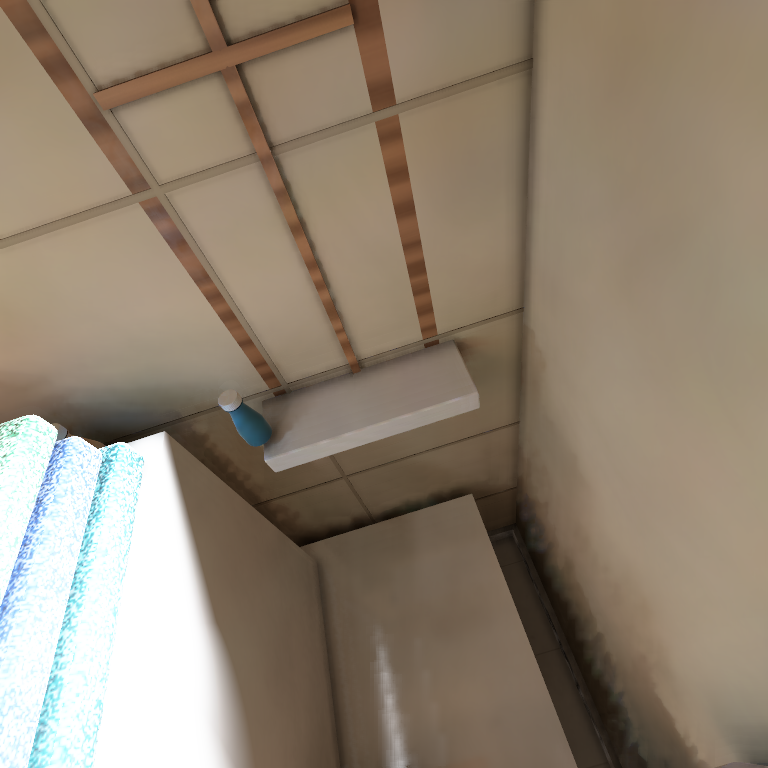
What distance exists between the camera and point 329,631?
115.6 centimetres

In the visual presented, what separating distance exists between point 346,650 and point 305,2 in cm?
127.3

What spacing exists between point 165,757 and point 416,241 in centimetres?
73.8

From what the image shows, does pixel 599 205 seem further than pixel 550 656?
No

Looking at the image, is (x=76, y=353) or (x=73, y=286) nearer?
(x=73, y=286)

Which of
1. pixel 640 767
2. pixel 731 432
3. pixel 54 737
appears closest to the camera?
pixel 731 432

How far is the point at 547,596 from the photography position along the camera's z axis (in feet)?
4.964

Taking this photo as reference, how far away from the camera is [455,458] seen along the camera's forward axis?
120.1cm

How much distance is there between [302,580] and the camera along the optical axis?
1115mm

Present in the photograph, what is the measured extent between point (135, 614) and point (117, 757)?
0.450 feet

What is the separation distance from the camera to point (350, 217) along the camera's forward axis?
61.4 centimetres

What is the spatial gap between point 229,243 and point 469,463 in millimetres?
893

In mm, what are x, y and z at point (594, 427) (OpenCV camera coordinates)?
(328, 68, 675)

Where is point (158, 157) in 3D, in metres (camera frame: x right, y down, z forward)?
(-0.265, -0.266, 0.508)

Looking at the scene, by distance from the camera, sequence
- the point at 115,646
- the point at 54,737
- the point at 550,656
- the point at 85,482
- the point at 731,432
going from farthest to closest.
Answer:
the point at 550,656
the point at 85,482
the point at 115,646
the point at 54,737
the point at 731,432

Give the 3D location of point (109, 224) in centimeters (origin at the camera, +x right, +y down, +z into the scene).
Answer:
(-35.0, -20.3, 55.1)

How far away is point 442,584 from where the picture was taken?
1.165m

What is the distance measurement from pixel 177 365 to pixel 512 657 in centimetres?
99.5

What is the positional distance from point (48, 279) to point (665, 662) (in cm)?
108.4

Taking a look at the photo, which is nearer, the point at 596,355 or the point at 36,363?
the point at 596,355

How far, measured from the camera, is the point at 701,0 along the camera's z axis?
11.38 inches

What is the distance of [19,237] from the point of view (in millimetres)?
538

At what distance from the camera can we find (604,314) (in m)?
0.539
